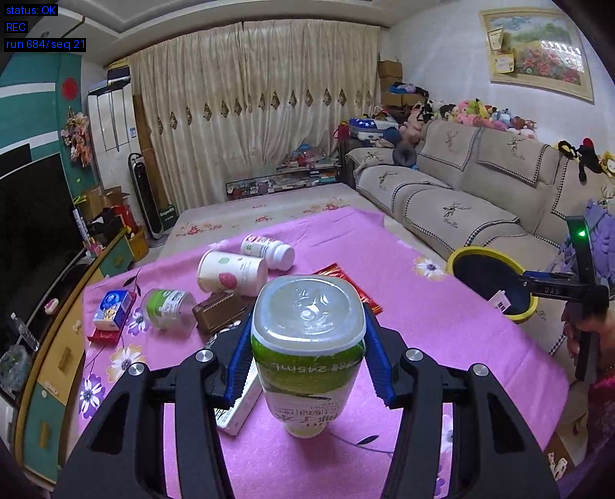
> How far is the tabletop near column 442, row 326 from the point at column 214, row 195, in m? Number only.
2.82
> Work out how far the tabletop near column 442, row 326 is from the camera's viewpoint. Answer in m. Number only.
0.26
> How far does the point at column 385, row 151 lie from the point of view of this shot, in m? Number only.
2.05
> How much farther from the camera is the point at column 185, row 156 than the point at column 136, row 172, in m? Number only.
0.61
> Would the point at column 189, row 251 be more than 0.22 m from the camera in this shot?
yes
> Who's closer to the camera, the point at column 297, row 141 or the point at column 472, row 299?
point at column 472, row 299
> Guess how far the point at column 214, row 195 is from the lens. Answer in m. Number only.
2.65
